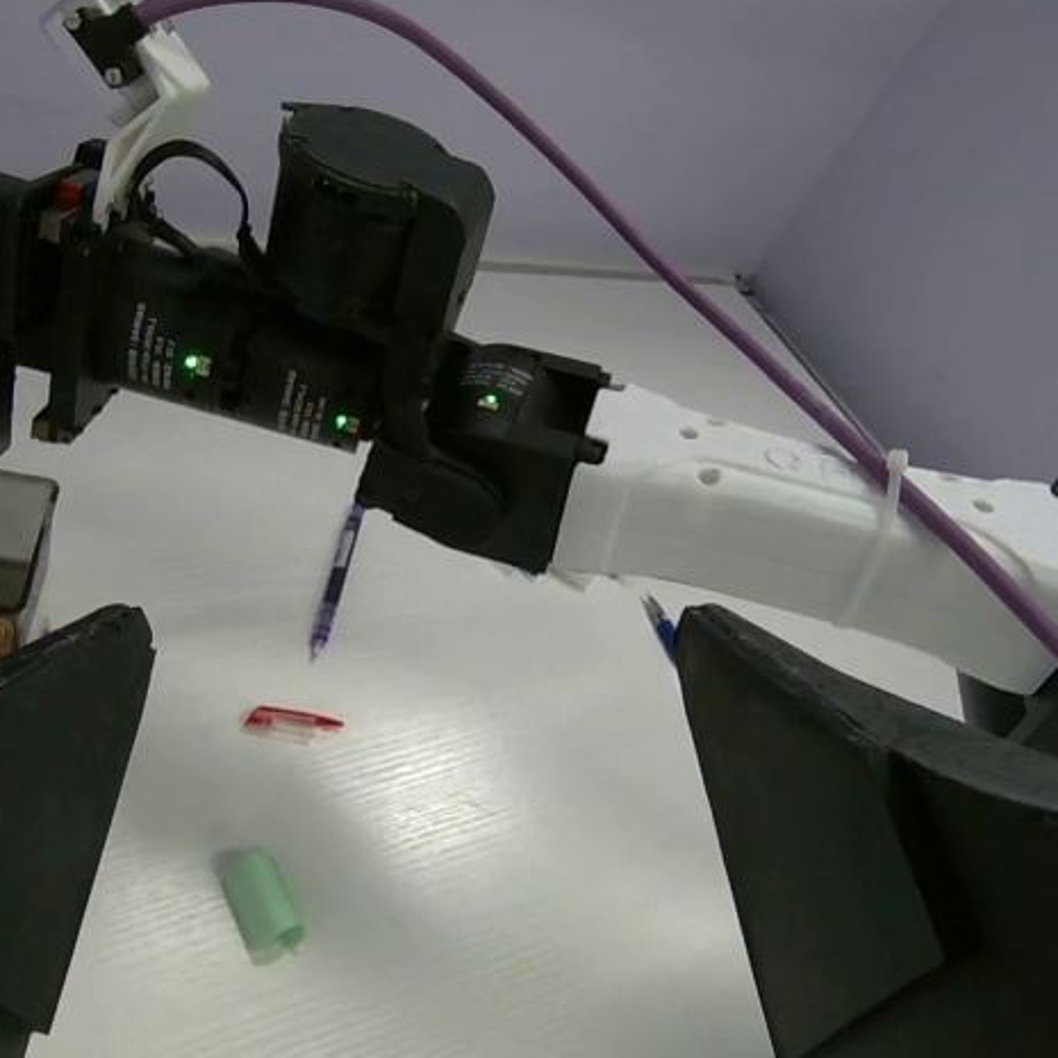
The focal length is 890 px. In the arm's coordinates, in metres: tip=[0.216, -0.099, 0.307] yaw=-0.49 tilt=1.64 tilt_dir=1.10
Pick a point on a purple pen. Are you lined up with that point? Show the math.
Purple pen: at (326, 615)
Going straight down, the gripper lands at: (183, 1052)
Offset right in the image ~ 0.037 m
Offset up in the image ~ 0.222 m
Image right, in the arm's axes = (cos(yaw), sin(yaw)) = (cos(-0.49), sin(-0.49)) = (0.882, -0.471)
Image up, in the arm's axes = (-sin(yaw), cos(yaw)) = (0.471, 0.882)
Move = offset right * image right + offset up * image up = 0.037 * (0.882, -0.471) + 0.222 * (0.471, 0.882) = (0.137, 0.178) m
New position = tip + move = (0.216, -0.099) + (0.137, 0.178) = (0.353, 0.079) m
Length of the move = sqrt(0.137**2 + 0.178**2) = 0.225 m
Lined up (within 0.02 m)? 0.225 >= 0.02, so no
